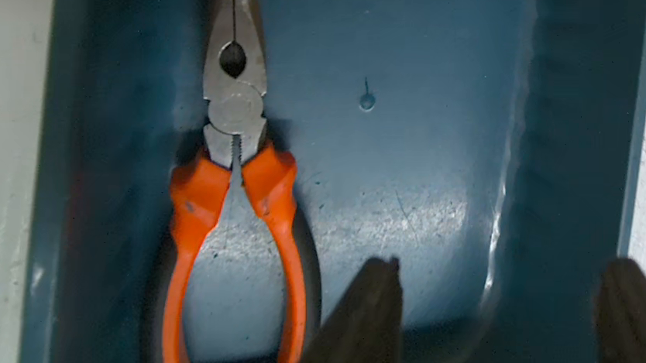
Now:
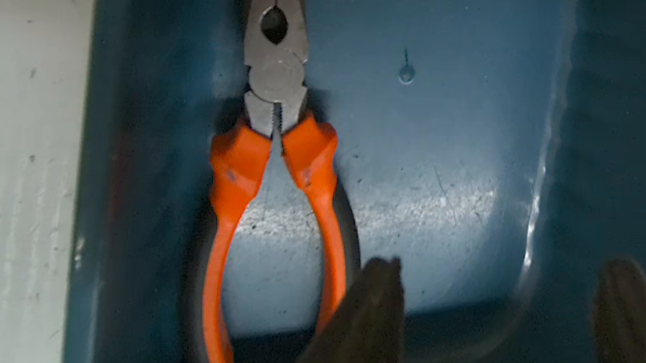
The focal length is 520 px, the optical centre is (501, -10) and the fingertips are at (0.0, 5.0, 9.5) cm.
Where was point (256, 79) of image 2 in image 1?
[215, 112]
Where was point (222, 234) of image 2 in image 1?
[182, 263]
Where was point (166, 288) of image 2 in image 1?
[126, 318]
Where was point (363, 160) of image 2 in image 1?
[324, 187]
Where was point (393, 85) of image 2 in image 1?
[354, 113]
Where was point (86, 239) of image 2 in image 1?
[43, 273]
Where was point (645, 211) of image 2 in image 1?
[596, 231]
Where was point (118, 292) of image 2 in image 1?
[74, 324]
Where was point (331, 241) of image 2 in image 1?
[292, 267]
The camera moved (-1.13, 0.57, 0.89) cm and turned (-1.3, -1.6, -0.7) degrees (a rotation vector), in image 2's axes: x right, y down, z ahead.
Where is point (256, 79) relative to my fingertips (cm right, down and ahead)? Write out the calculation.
Match in image 1: (215, 112)
Lens distortion: small
Corrected for the turn = (215, 112) rotated by (1.3, 1.6, 0.7) degrees = (234, 95)
Parallax in x = 234 - 256 = -22 px
Pixels from centre = 234 - 501 = -267 px
Depth = (focal length * move right - pixels from centre * move ahead) / parallax = (520 * (-1.13) - (-267) * 0.89) / (-22) = (-587.6 - (-237.63)) / (-22) = -349.97 / (-22) = 15.9 cm
Right of the camera ≈ -7.5 cm
Down from the camera ≈ 2.5 cm
Offset = (right, down, depth) - fingertips = (-7.5, 2.5, 15.9) - (0.0, 5.0, 9.5) = (-7.5, -2.5, 6.4) cm
Would the fingertips close on that exact spot? no
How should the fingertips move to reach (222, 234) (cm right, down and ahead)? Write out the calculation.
Match in image 1: (182, 263)
Lens distortion: small
Corrected for the turn = (182, 263) rotated by (1.3, 1.6, 0.7) degrees = (202, 240)
Parallax in x = 202 - 222 = -20 px
Pixels from centre = 202 - 501 = -299 px
Depth = (focal length * move right - pixels from centre * move ahead) / parallax = (520 * (-1.13) - (-299) * 0.89) / (-20) = (-587.6 - (-266.11)) / (-20) = -321.49 / (-20) = 16.1 cm
Right of the camera ≈ -8.6 cm
Down from the camera ≈ 7.1 cm
Offset = (right, down, depth) - fingertips = (-8.6, 7.1, 16.1) - (0.0, 5.0, 9.5) = (-8.6, 2.1, 6.6) cm
Would the fingertips close on that exact spot? no
